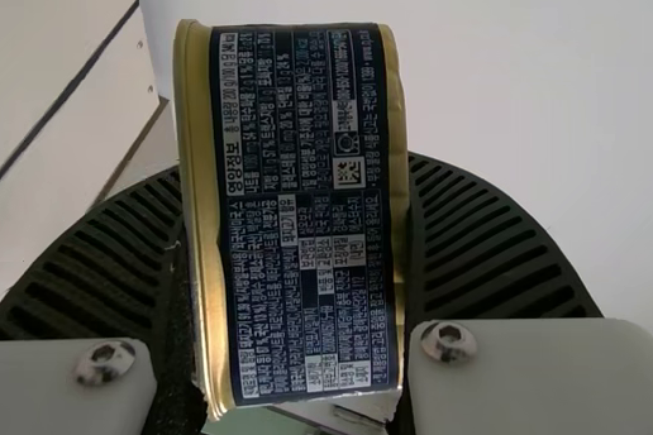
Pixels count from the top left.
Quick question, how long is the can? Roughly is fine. ~8 cm
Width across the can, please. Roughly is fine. ~5 cm
